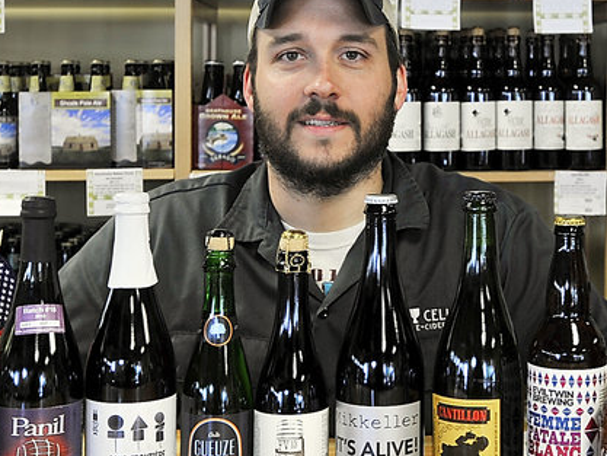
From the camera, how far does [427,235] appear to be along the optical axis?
6.08 feet

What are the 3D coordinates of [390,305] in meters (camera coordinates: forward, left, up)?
(1.11, -0.08, -0.07)

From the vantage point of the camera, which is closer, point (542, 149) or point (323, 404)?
point (323, 404)

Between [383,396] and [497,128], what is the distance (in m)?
1.87

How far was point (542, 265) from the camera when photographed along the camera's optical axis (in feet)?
6.06

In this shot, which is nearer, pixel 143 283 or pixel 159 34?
pixel 143 283

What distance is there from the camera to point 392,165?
6.36 ft

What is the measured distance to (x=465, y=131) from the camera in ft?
9.25

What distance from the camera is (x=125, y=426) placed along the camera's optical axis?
103 centimetres

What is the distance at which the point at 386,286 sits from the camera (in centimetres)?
112

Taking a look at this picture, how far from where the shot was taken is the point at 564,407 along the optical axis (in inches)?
39.5

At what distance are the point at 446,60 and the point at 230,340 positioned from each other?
2016 millimetres

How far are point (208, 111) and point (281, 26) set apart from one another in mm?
1102

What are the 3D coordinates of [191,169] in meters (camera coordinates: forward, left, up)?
(2.83, 0.27, 0.14)

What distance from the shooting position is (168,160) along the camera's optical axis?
285cm

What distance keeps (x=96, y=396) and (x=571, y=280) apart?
0.43 metres

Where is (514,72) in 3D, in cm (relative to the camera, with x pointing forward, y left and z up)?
(302, -54, 40)

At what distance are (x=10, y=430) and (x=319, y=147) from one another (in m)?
0.84

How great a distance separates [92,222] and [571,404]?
2.35 m

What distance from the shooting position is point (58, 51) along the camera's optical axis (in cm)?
324

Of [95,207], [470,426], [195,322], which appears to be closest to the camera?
[470,426]

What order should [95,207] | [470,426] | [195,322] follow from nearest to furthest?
1. [470,426]
2. [195,322]
3. [95,207]

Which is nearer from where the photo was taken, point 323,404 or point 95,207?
point 323,404
